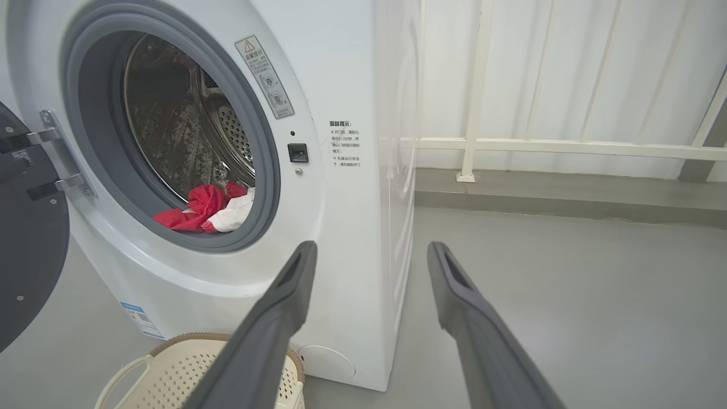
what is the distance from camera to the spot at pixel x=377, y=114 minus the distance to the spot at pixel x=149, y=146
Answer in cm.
-24

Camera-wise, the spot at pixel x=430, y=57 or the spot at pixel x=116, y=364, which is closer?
spot at pixel x=116, y=364

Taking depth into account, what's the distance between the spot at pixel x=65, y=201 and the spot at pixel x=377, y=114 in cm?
50

